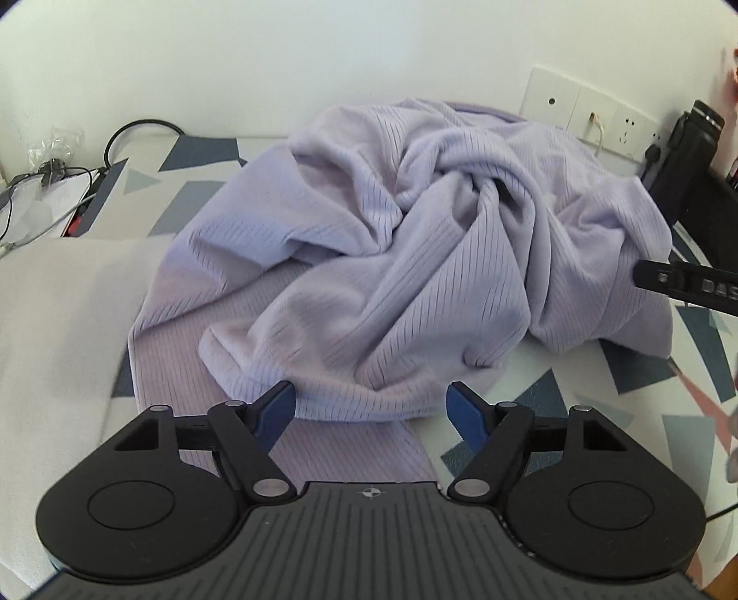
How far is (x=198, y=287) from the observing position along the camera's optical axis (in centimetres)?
21.1

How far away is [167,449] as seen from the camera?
0.07 metres

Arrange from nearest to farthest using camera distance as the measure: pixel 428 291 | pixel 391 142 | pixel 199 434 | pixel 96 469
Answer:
pixel 96 469, pixel 199 434, pixel 428 291, pixel 391 142

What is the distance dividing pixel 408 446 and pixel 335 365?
6.1 centimetres

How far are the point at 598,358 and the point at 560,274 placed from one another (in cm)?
9.5

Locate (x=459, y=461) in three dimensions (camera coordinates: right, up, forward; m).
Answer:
(0.053, -0.092, 0.183)

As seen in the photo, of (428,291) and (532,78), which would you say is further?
(532,78)

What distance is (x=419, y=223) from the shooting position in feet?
0.63

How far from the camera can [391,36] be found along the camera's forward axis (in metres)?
0.32

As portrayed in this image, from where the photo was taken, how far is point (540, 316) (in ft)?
0.73

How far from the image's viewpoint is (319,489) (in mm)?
59

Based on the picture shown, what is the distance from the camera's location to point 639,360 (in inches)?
9.62

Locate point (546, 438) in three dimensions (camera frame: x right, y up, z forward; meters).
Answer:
(0.052, -0.039, 0.086)

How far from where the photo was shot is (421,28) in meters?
0.32

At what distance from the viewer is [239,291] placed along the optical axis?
23.2cm

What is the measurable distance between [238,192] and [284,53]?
27.7 cm

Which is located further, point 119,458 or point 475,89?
point 475,89

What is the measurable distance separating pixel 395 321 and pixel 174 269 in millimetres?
155

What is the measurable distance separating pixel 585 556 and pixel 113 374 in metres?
0.27

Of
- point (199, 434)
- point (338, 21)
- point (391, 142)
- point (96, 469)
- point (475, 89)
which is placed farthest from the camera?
point (475, 89)

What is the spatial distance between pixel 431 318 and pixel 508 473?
4.59 inches

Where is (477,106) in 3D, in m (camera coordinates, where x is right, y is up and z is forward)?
(0.147, 0.271, 0.396)

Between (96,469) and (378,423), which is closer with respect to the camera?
(96,469)
